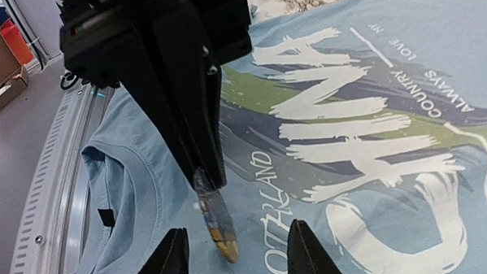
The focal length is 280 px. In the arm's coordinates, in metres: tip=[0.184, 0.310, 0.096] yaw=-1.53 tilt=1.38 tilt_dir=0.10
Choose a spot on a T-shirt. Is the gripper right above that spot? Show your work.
T-shirt: pixel (358, 131)
Where the gripper would land: (234, 246)
Gap right in the picture ≈ 0.087 m
Gap up in the picture ≈ 0.108 m
Picture right, in the arm's axes = (cos(yaw), sin(yaw)) = (cos(-1.53), sin(-1.53)) = (0.041, -0.999)
Picture up, in the arm's axes = (-sin(yaw), cos(yaw)) = (0.999, 0.041)
Move = gap right * picture right + gap up * picture up = 0.087 * (0.041, -0.999) + 0.108 * (0.999, 0.041) = (0.111, -0.082) m
Target = tip + move = (0.184, 0.310) + (0.111, -0.082) = (0.295, 0.228) m
Distance to move = sqrt(0.111^2 + (-0.082)^2) = 0.138 m
Lined up (within 0.02 m)? 0.138 >= 0.02, so no
